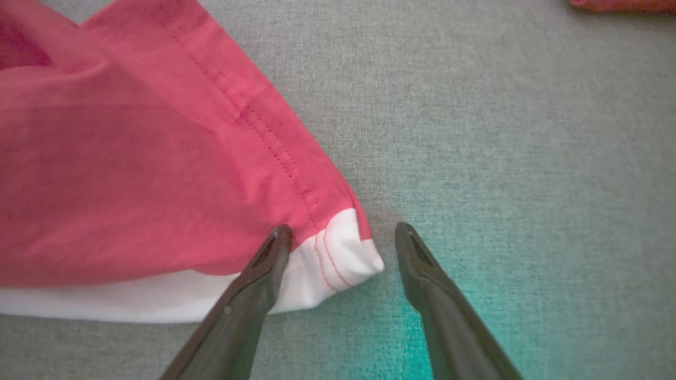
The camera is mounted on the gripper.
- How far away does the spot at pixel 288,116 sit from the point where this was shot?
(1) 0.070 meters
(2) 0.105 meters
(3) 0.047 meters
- 2
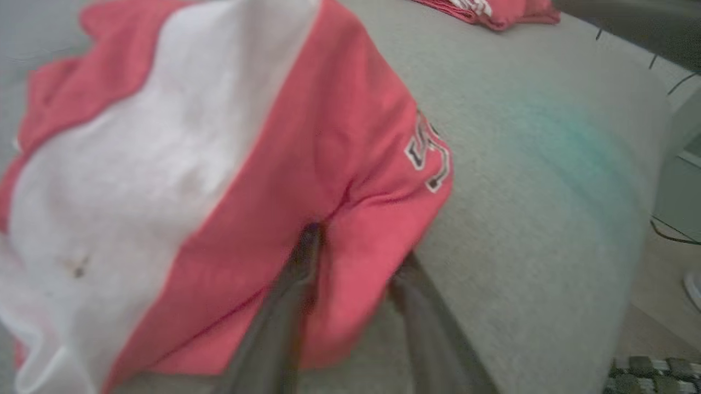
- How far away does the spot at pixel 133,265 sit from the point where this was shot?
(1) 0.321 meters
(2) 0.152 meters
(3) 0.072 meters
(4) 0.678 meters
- 3
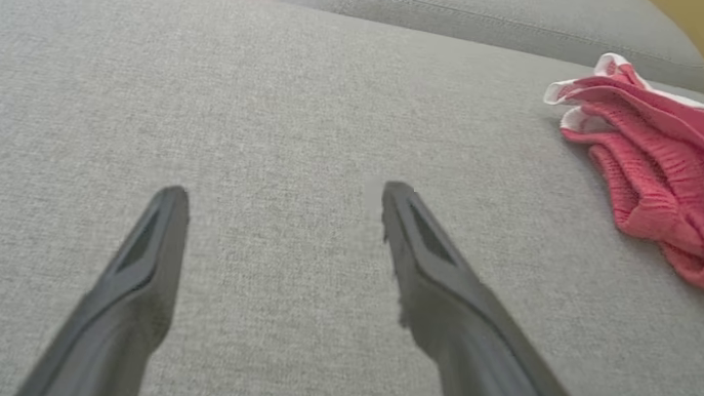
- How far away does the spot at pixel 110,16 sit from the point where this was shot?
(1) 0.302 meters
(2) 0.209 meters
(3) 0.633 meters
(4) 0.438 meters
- 1
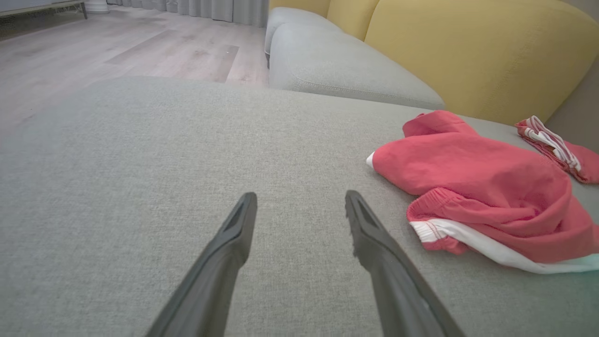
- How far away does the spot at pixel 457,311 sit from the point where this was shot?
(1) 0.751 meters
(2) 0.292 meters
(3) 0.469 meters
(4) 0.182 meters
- 4
